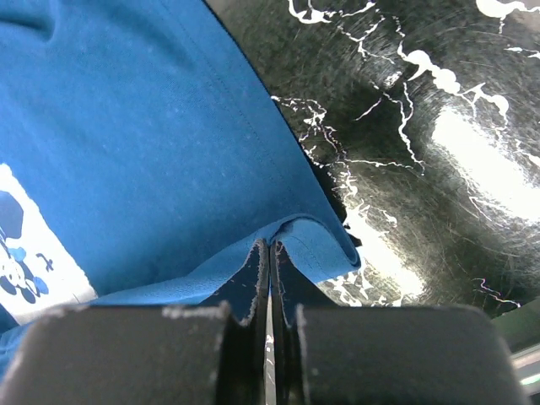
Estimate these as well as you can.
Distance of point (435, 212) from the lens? Roughly 0.181 m.
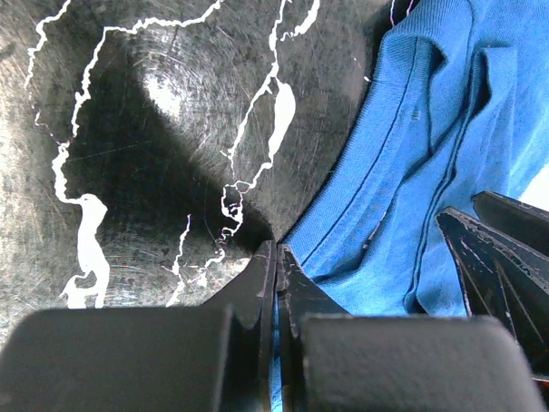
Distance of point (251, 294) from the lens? Roughly 0.092 m.
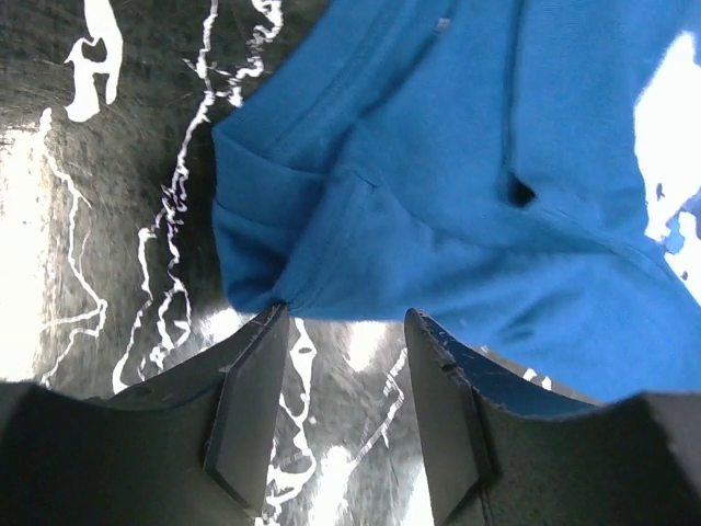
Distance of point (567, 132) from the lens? Roughly 0.201 m.
